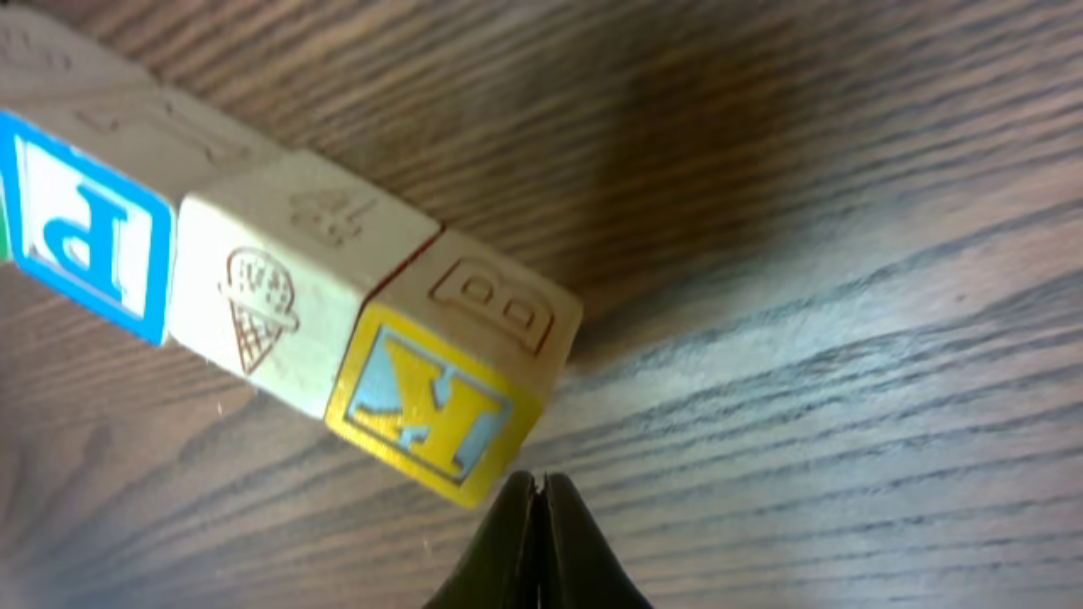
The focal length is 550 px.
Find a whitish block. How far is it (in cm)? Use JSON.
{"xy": [298, 235], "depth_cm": 8.5}
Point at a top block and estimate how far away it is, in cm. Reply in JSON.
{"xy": [107, 154], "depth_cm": 8.4}
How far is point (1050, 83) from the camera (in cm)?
7.2
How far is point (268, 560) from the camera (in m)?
0.18
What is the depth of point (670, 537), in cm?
12.7
